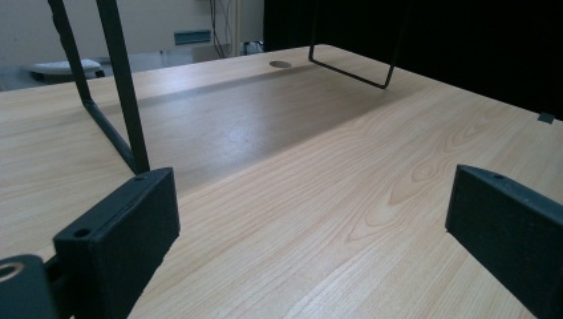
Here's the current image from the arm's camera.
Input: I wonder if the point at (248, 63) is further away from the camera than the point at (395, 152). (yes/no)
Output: Yes.
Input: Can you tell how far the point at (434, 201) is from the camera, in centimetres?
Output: Approx. 33.6 cm.
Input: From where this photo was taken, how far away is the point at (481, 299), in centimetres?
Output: Approx. 23.5 cm.
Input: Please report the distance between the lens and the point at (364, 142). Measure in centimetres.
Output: Approx. 43.4 cm.
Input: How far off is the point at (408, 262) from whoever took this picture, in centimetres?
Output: Approx. 26.2 cm.
